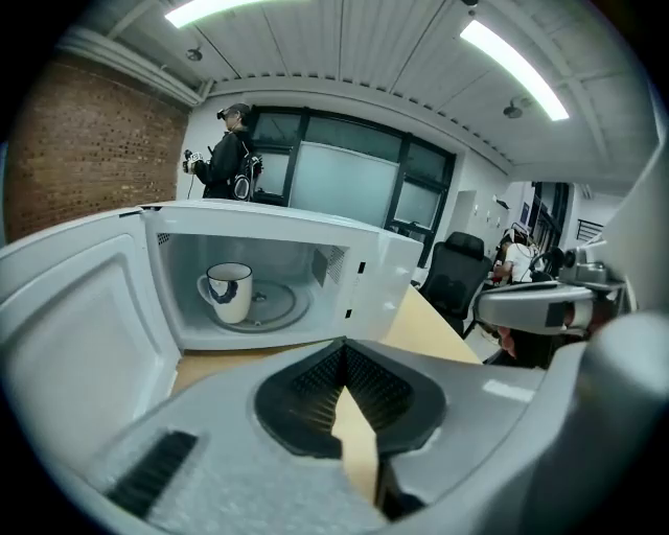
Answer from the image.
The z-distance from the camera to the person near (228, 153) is 817 mm.
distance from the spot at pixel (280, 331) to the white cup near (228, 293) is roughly 116 mm
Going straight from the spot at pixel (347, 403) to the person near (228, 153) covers 1403 mm.
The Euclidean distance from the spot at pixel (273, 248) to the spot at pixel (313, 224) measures 288 mm.
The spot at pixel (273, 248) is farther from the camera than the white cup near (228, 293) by 231 mm.
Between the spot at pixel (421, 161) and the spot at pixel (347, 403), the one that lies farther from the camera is the spot at pixel (421, 161).
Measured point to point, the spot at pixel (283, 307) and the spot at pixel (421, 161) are 2937 mm apart.
